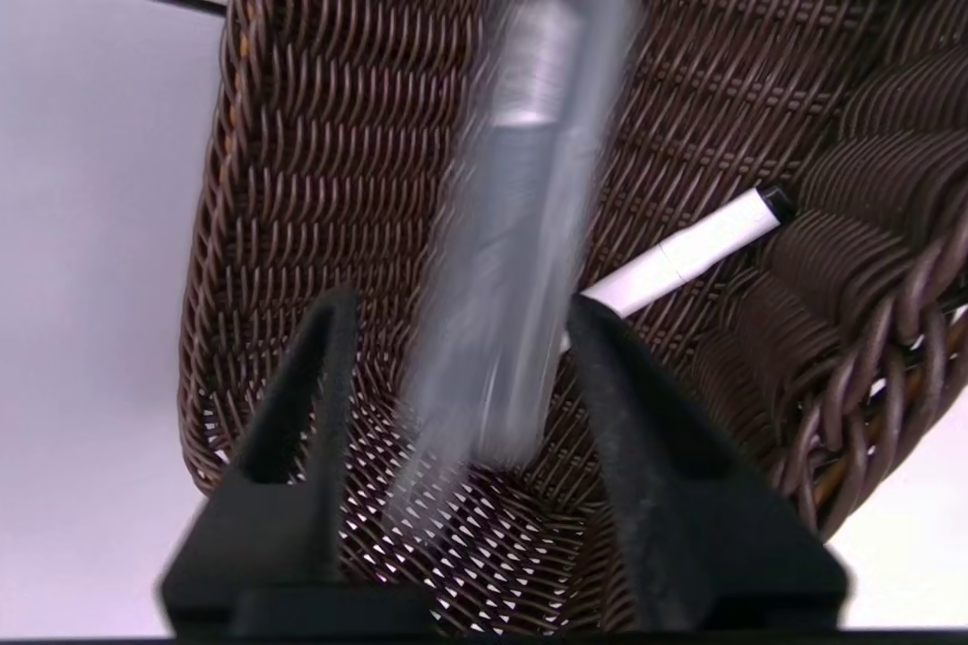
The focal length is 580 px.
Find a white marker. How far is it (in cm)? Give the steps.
Pixel: (669, 265)
Opposite edges: (678, 232), (703, 272)
Span in pixels = sqrt((703 - 678)^2 + (272 - 232)^2) = 47 px
Physical span ≈ 1.6 cm
Distance = focal length * physical span / span in pixels = 580 * 1.6 / 47 = 19.7 cm
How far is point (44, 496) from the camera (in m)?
0.244
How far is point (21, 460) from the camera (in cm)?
22.7
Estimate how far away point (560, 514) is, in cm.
24.5
